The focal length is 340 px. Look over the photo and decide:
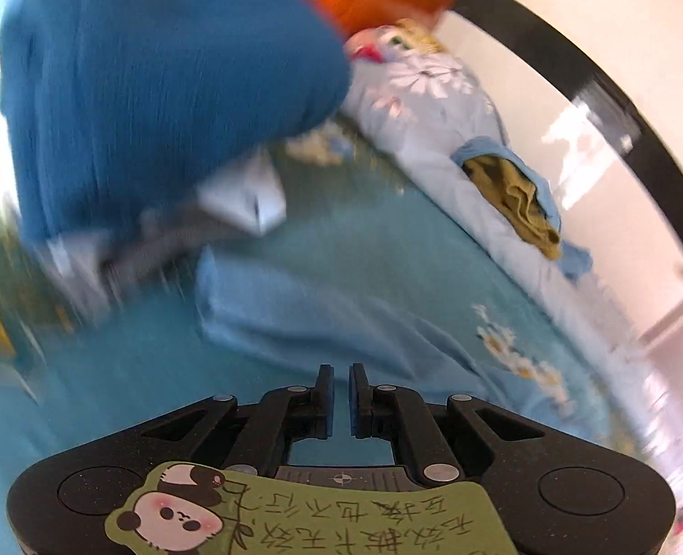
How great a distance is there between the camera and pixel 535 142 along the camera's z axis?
4.611ft

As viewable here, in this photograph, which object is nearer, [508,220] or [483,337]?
[483,337]

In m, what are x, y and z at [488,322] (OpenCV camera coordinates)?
(0.180, 0.054, 0.387)

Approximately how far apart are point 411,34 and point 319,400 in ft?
3.639

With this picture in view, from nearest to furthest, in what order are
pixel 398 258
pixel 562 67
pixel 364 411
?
pixel 364 411, pixel 398 258, pixel 562 67

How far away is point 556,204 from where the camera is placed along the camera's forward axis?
146.2 centimetres

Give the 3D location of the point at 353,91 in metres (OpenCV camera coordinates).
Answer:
(0.022, -0.345, 0.564)

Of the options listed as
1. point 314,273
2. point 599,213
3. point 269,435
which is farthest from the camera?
point 599,213

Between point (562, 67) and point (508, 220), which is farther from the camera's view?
point (562, 67)

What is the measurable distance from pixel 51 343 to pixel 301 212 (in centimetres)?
23.5

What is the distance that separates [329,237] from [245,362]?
0.159m

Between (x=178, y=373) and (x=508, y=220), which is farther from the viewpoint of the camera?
(x=508, y=220)

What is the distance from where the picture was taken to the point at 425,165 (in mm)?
538

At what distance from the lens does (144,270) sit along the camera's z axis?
0.152m

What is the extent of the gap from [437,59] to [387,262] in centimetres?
82.0

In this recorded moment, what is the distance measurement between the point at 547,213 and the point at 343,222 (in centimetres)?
46.7

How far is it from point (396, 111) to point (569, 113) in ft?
4.411

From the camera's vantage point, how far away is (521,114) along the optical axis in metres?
1.381

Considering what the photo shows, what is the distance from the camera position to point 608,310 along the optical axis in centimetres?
90.0

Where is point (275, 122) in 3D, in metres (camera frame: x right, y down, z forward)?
(-0.026, -0.061, 0.123)

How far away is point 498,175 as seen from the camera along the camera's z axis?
21.49 inches

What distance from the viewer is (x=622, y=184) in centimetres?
124.0

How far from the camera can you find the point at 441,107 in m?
0.744
